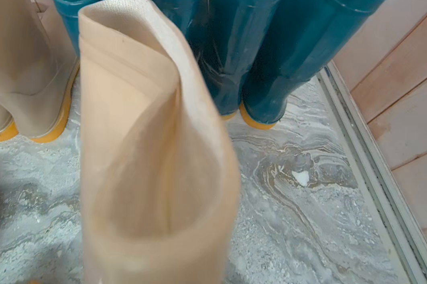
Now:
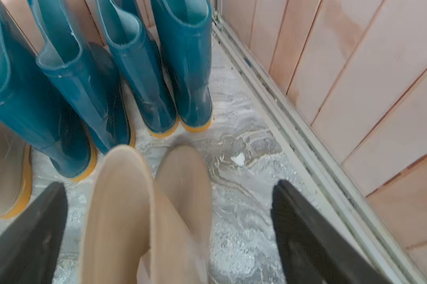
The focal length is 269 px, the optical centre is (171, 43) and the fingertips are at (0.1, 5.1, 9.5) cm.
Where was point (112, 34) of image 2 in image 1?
out of view
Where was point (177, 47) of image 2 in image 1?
[309, 20]
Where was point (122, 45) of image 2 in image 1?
out of view
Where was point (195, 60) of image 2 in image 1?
[335, 41]
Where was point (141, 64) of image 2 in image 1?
[256, 25]
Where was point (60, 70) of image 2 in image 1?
out of view
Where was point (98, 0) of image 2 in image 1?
out of view
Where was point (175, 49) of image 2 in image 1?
[301, 24]
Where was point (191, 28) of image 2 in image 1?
out of view
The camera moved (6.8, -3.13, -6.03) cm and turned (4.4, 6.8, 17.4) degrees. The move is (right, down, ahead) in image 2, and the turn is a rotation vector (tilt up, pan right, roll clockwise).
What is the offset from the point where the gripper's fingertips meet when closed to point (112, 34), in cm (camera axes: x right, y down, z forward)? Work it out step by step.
Same point in image 1: out of view, so can't triangulate
Estimated depth ≈ 27.2 cm
Right of the camera = (x - centre x) · depth / focal length = (112 - 171) · 27.2 / 269 = -6.0 cm
Down from the camera = (y - centre y) · depth / focal length = (34 - 43) · 27.2 / 269 = -0.9 cm
Offset = (right, down, depth) - fingertips = (-6.0, -0.9, 27.2) - (0.1, 5.1, 9.5) = (-6.1, -6.0, 17.7) cm
Between the fingers? no
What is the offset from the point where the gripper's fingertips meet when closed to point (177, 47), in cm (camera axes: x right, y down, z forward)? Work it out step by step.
Same point in image 1: (309, 20)
Lens distortion: small
Corrected for the turn = (309, 20) rotated by (-4.4, -6.8, -17.4) degrees = (261, 8)
Parallax in x = 261 - 177 = 84 px
Pixels from centre = 261 - 171 = 90 px
Depth = (focal length · move right - pixels from centre · move ahead) / parallax = (269 · 6.8 - 90 · (-6.03)) / 84 = (1829.2 - (-542.7)) / 84 = 2371.9 / 84 = 28.2 cm
Right of the camera = (x - centre x) · depth / focal length = (177 - 171) · 28.2 / 269 = 0.6 cm
Down from the camera = (y - centre y) · depth / focal length = (47 - 43) · 28.2 / 269 = 0.4 cm
Offset = (right, down, depth) - fingertips = (0.6, 0.4, 28.2) - (0.1, 5.1, 9.5) = (0.5, -4.7, 18.7) cm
Between the fingers? no
